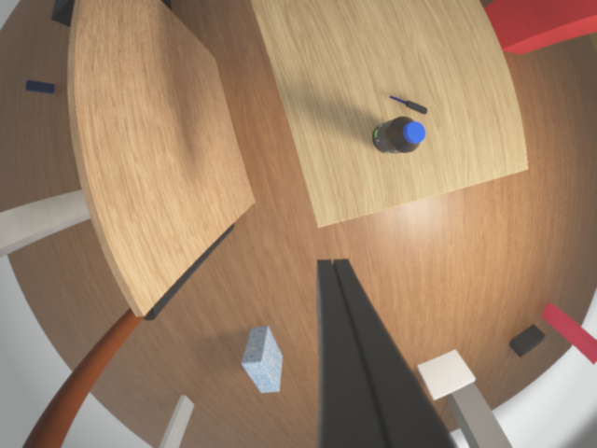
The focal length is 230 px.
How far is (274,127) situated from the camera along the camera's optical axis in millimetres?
1100

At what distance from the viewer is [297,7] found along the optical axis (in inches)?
12.58

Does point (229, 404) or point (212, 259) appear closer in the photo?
point (212, 259)

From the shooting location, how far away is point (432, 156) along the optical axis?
1.302 feet

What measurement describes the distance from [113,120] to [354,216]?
47.4 cm

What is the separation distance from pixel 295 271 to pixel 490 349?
7.303 feet

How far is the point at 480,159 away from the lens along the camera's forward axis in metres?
0.393

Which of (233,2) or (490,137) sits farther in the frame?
(233,2)

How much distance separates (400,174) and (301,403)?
2.137 m

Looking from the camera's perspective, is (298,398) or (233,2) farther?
(298,398)

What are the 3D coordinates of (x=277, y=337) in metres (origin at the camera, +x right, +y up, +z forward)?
(-0.141, -0.761, 1.443)

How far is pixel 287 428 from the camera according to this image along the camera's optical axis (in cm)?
184.0

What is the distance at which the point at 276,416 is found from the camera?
1.758m

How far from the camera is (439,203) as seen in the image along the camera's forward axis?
3.906 feet

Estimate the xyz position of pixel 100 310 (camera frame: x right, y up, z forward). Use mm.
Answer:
(-1771, -771, 1460)

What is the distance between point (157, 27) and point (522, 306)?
3.123 metres

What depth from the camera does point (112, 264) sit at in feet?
0.850
